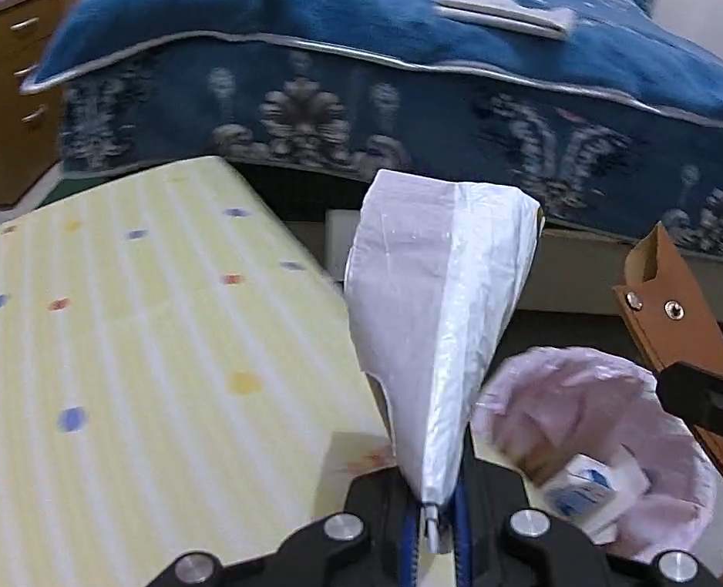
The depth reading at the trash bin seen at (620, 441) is 48.9 centimeters.
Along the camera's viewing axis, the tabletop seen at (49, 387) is 22.2 centimeters out.
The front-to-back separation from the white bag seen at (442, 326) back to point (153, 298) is 18.0 centimeters.
